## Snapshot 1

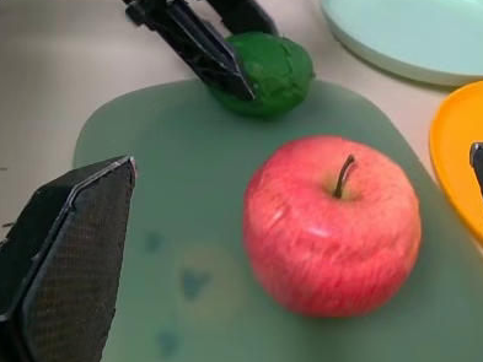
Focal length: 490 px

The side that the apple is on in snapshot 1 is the right.
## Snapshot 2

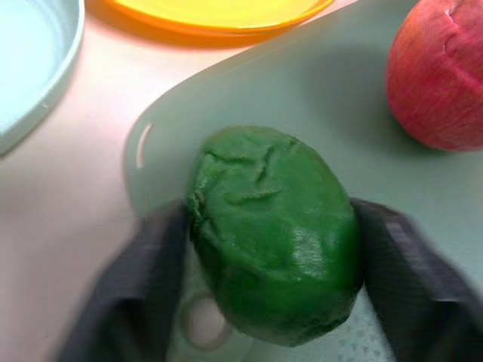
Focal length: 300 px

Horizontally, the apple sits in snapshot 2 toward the right.
